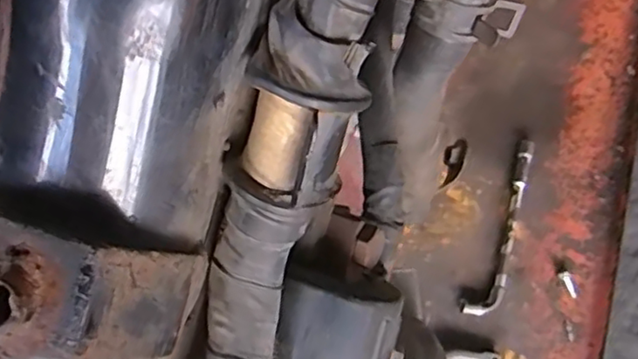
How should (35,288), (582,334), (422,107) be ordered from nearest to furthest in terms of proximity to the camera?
(35,288) < (422,107) < (582,334)

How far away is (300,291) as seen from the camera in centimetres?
14.9

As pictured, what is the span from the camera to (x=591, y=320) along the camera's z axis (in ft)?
1.994

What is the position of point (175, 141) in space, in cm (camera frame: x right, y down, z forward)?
(-2.6, -0.7, 11.6)

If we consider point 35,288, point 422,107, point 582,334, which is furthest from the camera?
point 582,334

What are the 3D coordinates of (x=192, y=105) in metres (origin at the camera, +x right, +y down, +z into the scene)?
(-0.023, -0.013, 0.113)

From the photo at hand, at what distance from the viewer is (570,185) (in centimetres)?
62.8

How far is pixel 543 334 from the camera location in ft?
1.991

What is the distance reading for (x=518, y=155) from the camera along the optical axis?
0.618 metres

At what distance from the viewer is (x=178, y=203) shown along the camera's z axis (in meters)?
0.123

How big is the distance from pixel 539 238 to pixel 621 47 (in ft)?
0.691

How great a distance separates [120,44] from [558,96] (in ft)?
1.967

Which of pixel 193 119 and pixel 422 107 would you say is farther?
pixel 422 107

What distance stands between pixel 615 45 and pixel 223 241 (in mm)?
621

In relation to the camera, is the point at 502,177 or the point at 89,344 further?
the point at 502,177

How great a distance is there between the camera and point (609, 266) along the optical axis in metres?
0.614

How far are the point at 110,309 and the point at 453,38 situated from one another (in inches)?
4.21

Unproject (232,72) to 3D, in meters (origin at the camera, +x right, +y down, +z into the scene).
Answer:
(-0.016, -0.020, 0.119)

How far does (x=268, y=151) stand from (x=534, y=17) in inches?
22.91

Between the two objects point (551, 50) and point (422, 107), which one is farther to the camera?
point (551, 50)

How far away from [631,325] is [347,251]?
3.388 feet

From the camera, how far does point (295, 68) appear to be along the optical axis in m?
0.113

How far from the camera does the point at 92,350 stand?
108 millimetres
